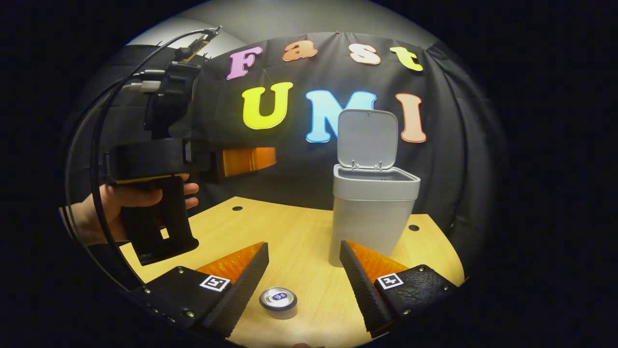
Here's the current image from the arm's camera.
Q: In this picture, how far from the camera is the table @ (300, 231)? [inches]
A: Estimated at 21.5 in.
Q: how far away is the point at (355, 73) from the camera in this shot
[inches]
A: It's roughly 24.1 in from the lens.
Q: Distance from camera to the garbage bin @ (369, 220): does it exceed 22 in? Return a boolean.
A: False
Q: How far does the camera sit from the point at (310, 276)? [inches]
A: Roughly 13.0 in from the viewpoint.
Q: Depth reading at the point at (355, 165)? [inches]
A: 18.9 in or so.
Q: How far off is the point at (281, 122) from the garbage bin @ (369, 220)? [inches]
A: I'd say 25.8 in.
